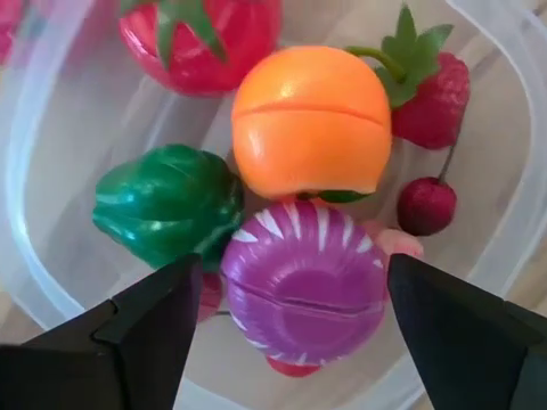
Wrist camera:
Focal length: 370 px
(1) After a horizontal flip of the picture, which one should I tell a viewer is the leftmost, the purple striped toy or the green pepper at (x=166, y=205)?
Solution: The purple striped toy.
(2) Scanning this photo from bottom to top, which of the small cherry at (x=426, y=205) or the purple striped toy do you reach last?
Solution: The small cherry.
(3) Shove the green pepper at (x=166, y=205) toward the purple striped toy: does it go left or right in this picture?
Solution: Right.
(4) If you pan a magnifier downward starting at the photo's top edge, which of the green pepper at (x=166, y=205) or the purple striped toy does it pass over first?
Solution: The green pepper.
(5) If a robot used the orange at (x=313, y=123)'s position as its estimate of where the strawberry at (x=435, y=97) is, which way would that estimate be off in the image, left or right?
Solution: Left.
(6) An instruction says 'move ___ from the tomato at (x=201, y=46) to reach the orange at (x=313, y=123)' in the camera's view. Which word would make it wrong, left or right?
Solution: Left.
